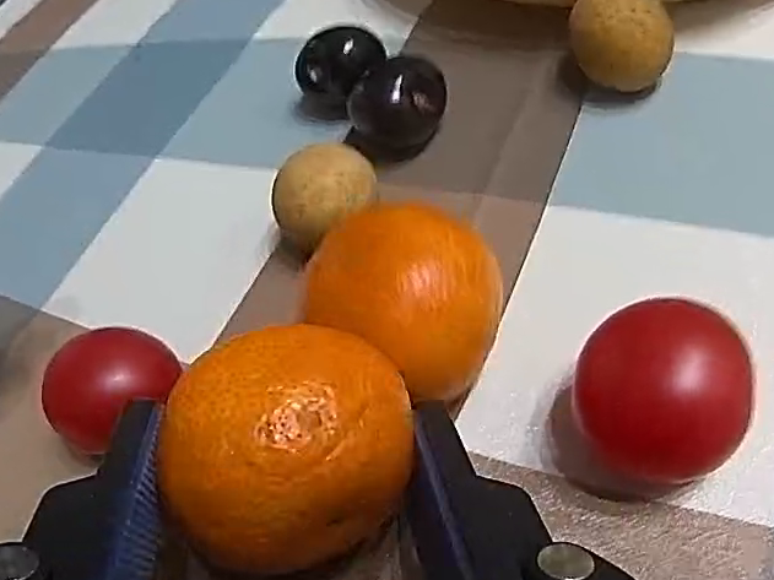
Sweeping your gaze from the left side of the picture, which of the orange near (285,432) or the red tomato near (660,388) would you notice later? The red tomato.
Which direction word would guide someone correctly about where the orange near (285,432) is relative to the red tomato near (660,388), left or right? Left.
